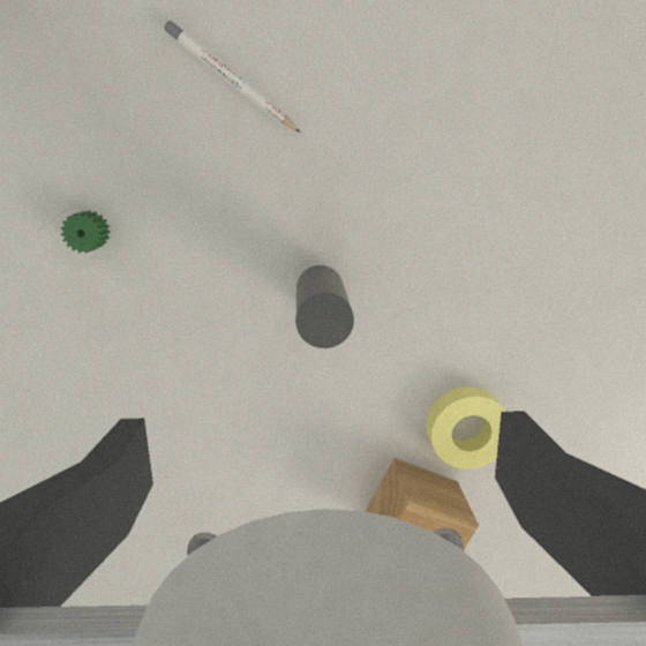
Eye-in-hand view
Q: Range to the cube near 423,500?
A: Somewhere near 40.5 centimetres.
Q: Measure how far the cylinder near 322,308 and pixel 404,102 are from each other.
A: I'd say 15.9 centimetres.
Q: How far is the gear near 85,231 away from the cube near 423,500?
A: They're about 30.8 centimetres apart.
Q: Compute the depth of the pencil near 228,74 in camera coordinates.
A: It's roughly 35.4 centimetres from the lens.
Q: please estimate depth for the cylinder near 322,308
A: I'd estimate 32.4 centimetres.
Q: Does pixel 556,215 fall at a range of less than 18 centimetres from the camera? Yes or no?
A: No.
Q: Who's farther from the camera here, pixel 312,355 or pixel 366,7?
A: Pixel 312,355 is more distant.
